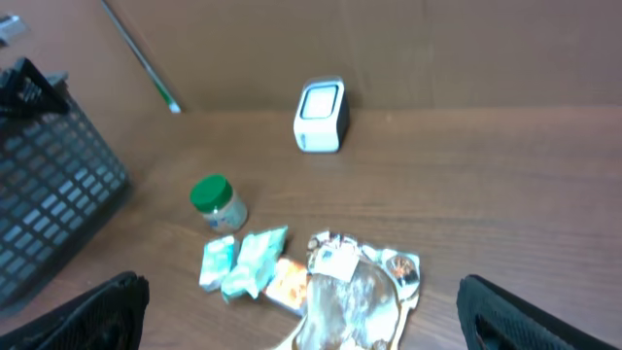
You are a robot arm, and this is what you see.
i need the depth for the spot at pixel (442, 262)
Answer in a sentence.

The spot at pixel (442, 262) is at a depth of 386 mm.

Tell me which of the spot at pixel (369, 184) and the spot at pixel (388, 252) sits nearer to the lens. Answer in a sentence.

Of the spot at pixel (369, 184) and the spot at pixel (388, 252), the shallower in depth is the spot at pixel (388, 252).

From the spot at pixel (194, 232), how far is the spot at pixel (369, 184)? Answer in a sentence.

Between the spot at pixel (194, 232) and the spot at pixel (369, 184), the distance is 324 mm.

